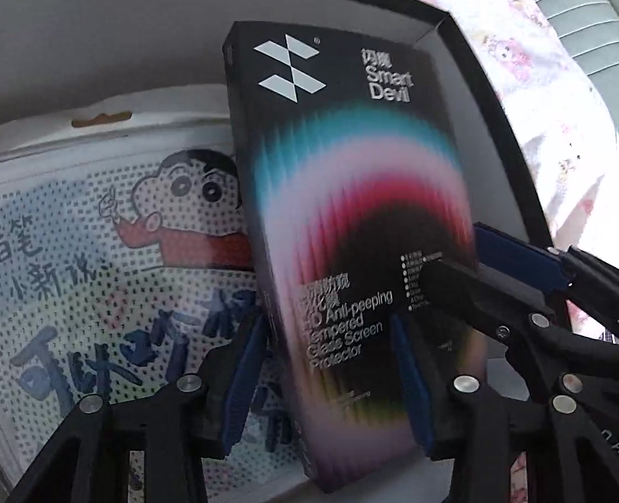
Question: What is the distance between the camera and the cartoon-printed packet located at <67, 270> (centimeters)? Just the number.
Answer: 10.3

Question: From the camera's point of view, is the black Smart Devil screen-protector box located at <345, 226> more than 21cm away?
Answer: nope

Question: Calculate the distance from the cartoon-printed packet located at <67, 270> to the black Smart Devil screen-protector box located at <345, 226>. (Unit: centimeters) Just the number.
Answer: 10.4

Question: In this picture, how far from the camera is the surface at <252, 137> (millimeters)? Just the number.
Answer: 102

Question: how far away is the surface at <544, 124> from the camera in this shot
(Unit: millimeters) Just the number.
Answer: 327

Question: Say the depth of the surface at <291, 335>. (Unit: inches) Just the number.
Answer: 4.2

